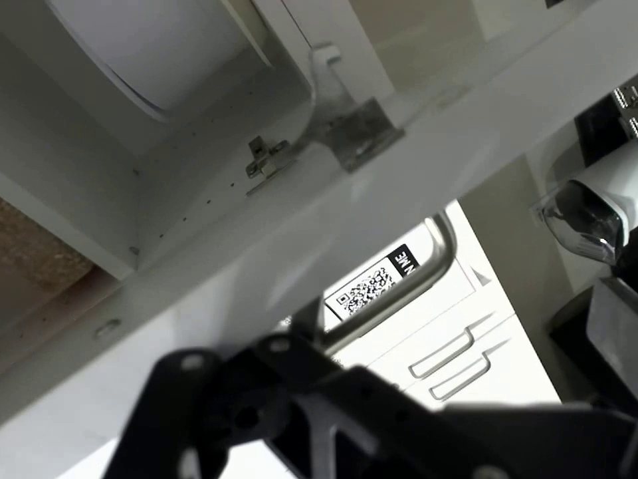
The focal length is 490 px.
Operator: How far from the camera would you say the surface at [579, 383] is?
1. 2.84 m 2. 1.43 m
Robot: 2. 1.43 m
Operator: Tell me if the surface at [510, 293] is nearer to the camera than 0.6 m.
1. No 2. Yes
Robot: 1. No
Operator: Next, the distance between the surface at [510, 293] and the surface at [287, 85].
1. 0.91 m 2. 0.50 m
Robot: 1. 0.91 m
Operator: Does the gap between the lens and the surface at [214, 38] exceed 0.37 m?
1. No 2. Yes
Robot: 2. Yes
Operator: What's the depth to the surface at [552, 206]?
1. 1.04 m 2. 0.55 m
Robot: 1. 1.04 m
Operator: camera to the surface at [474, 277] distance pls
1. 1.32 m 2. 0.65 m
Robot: 2. 0.65 m
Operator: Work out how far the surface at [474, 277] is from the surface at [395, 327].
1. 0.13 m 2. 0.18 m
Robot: 1. 0.13 m
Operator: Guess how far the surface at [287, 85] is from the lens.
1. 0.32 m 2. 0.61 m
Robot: 2. 0.61 m
